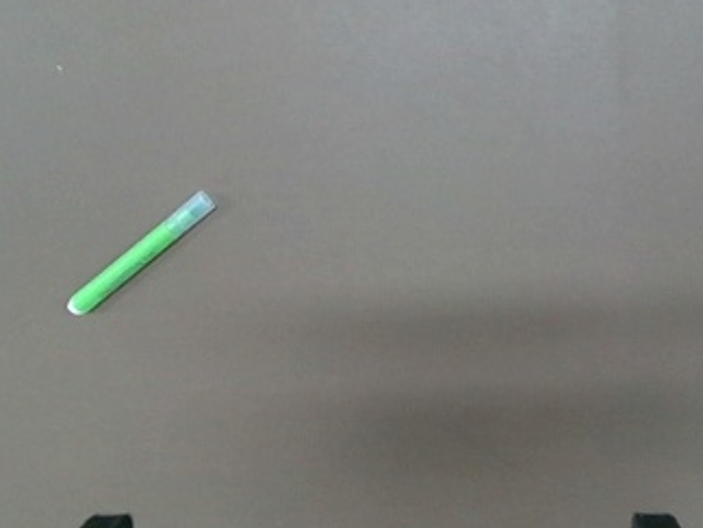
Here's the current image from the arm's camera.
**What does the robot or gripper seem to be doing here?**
Probably getting ready to pick something up

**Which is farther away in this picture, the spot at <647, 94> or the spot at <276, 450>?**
The spot at <276, 450> sits farther back.

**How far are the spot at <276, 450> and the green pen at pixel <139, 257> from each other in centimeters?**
Best guess: 17.1 cm.

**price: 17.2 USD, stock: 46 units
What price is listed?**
The listed price is 17.2 USD.

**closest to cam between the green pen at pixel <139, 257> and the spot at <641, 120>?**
That would be the spot at <641, 120>.

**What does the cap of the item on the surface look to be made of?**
Clear plastic

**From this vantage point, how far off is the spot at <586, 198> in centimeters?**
Looks like 55.1 cm.

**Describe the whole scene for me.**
A slim bright green marker or pen with a clear, pale cap lies diagonally on a plain grey-brown surface, toward the left. Soft shadows fall across the lower right, and two dark tips poke in at the bottom edge. The rest of the surface is almost empty.

